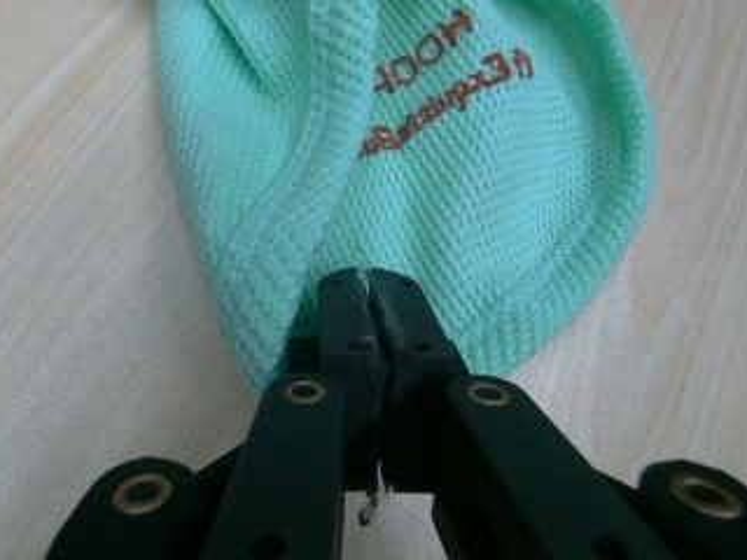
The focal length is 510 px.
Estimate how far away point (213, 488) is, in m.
0.06
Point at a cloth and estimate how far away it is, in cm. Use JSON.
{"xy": [412, 136], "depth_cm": 11.3}
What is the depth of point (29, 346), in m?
0.10
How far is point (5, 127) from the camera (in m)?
0.12
